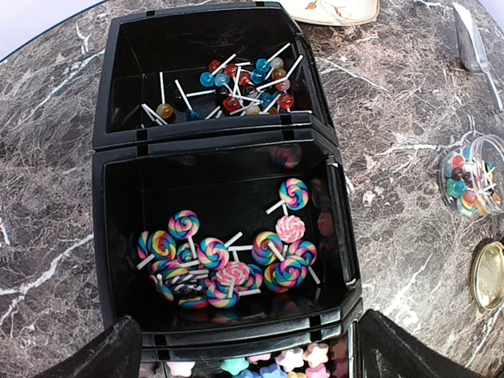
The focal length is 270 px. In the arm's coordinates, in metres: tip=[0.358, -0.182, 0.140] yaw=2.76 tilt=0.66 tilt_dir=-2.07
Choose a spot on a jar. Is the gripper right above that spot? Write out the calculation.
Jar: at (471, 171)
Going straight down, the gripper lands at: (238, 295)
Gap right in the picture ≈ 0.247 m
Gap up in the picture ≈ 0.098 m
Picture right, in the arm's axes = (cos(yaw), sin(yaw)) = (cos(2.76), sin(2.76)) = (-0.928, 0.372)
Picture up, in the arm's axes = (-sin(yaw), cos(yaw)) = (-0.372, -0.928)
Move = gap right × picture right + gap up × picture up = 0.247 × (-0.928, 0.372) + 0.098 × (-0.372, -0.928) = (-0.266, 0.001) m
Goal = tip + move = (0.358, -0.182) + (-0.266, 0.001) = (0.092, -0.181) m
Length of the move = √((-0.266)² + 0.001²) = 0.266 m
Lined up (within 0.02 m)? 0.266 ≥ 0.02, so no
